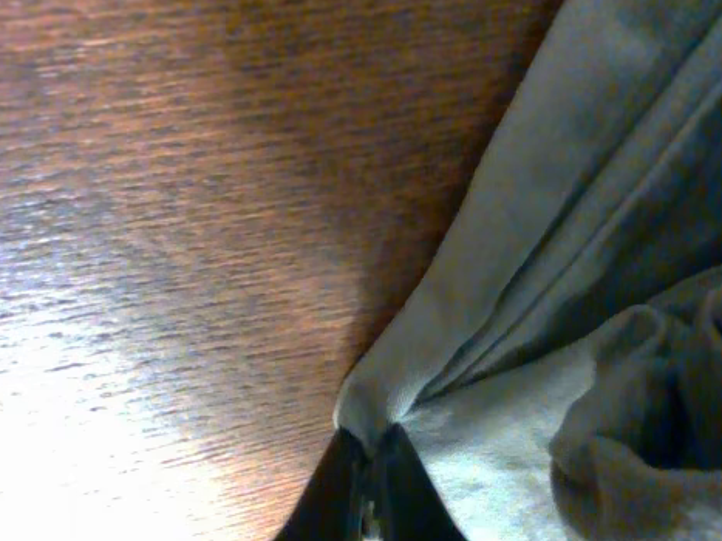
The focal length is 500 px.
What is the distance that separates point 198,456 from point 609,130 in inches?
3.45

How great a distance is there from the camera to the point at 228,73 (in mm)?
62

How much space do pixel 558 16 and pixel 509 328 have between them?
0.153ft

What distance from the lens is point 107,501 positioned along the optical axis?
0.310ft

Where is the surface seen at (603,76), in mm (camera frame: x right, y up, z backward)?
(32, 25, -65)

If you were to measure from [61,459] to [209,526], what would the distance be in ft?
0.11

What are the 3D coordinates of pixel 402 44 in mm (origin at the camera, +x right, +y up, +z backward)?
(5, 28, -61)

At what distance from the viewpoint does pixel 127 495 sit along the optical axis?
0.09 m

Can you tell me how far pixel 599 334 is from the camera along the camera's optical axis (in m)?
0.09

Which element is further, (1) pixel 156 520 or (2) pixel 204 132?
(1) pixel 156 520

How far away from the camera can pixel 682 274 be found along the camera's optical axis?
84 mm

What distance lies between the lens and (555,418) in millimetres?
94

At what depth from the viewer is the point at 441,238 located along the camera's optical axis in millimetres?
76

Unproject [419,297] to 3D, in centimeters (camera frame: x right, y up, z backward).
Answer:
(0.9, -0.4, -7.9)

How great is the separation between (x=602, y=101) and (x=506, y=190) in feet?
0.06

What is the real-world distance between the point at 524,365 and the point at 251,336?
0.157 ft

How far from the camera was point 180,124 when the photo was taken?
0.209ft

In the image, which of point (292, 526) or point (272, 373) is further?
point (272, 373)

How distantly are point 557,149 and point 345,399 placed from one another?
0.05 m

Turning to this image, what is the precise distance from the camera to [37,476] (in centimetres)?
8.8
